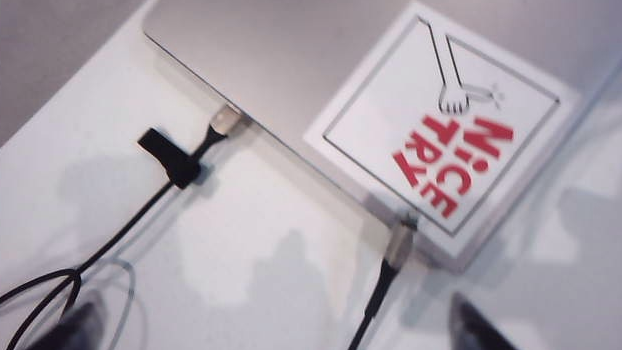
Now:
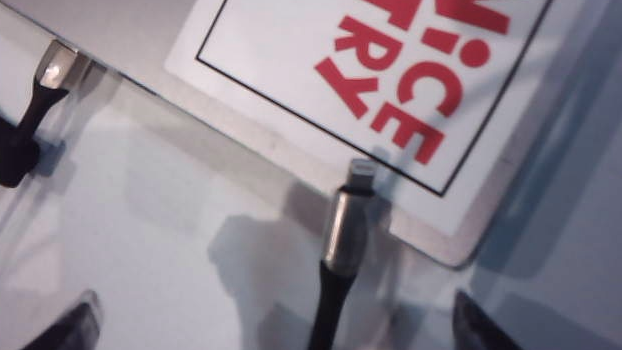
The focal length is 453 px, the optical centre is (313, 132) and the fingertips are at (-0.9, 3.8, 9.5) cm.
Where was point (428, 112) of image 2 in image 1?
[451, 191]
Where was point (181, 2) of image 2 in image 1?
[318, 103]
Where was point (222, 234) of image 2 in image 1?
[314, 240]
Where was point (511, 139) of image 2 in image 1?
[492, 213]
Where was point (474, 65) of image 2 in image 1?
[479, 171]
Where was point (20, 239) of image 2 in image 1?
[173, 221]
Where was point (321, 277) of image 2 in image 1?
[381, 268]
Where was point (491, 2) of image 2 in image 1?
[493, 141]
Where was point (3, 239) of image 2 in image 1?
[160, 220]
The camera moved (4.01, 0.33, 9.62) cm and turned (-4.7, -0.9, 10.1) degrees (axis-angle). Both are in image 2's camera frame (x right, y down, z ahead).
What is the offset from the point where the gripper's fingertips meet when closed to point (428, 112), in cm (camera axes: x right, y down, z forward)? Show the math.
Same point in image 1: (451, 191)
Lens distortion: small
Without the rotation = (451, 191) rotated by (4.7, 0.9, -10.1) degrees = (463, 128)
Shift in x = 463 - 428 = 35 px
Pixels from centre = 463 - 313 = 150 px
Depth = (focal length · move right - pixels from centre · move ahead) / shift = (453 · 4.01 - 150 · 9.62) / 35 = (1816.53 - 1443) / 35 = 373.53 / 35 = 10.7 cm
Right of the camera = (x - centre x) · depth / focal length = (428 - 313) · 10.7 / 453 = 2.7 cm
Down from the camera = (y - centre y) · depth / focal length = (112 - 132) · 10.7 / 453 = -0.5 cm
From the fingertips = (right, down, depth) - fingertips = (2.7, -0.5, 10.7) - (-0.9, 3.8, 9.5) = (3.6, -4.3, 1.2) cm
If I closed now, would that point be between the fingertips? no
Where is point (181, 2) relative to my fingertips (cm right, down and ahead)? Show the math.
Same point in image 1: (318, 103)
Lens distortion: small
Without the rotation = (318, 103) rotated by (4.7, 0.9, -10.1) degrees = (317, 65)
Shift in x = 317 - 181 = 136 px
Pixels from centre = 317 - 313 = 4 px
Depth = (focal length · move right - pixels from centre · move ahead) / shift = (453 · 4.01 - 4 · 9.62) / 136 = (1816.53 - 38.48) / 136 = 1778.05 / 136 = 13.1 cm
Right of the camera = (x - centre x) · depth / focal length = (181 - 313) · 13.1 / 453 = -3.8 cm
Down from the camera = (y - centre y) · depth / focal length = (2 - 132) · 13.1 / 453 = -3.8 cm
From the fingertips = (right, down, depth) - fingertips = (-3.8, -3.8, 13.1) - (-0.9, 3.8, 9.5) = (-2.9, -7.6, 3.6) cm
If I closed now, would that point be between the fingertips? no
